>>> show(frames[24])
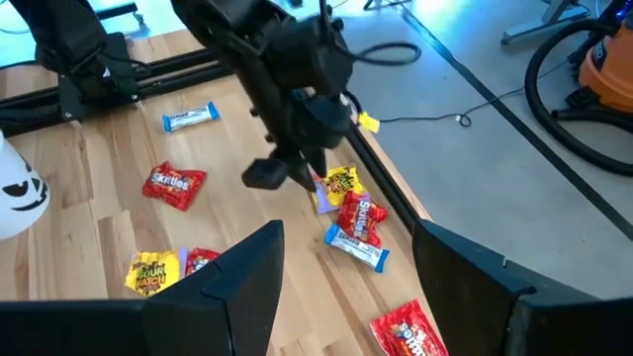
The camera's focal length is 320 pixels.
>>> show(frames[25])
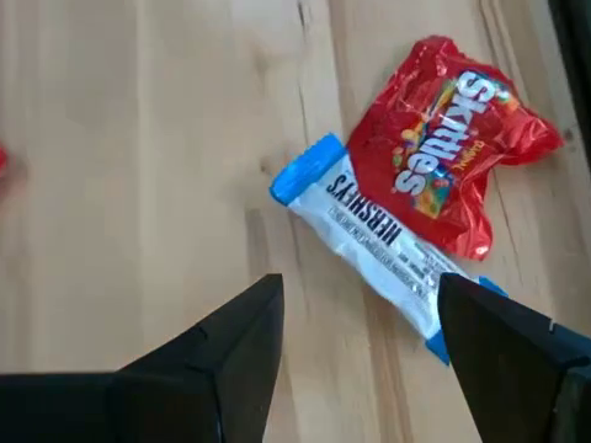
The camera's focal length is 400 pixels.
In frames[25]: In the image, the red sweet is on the right.
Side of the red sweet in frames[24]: left.
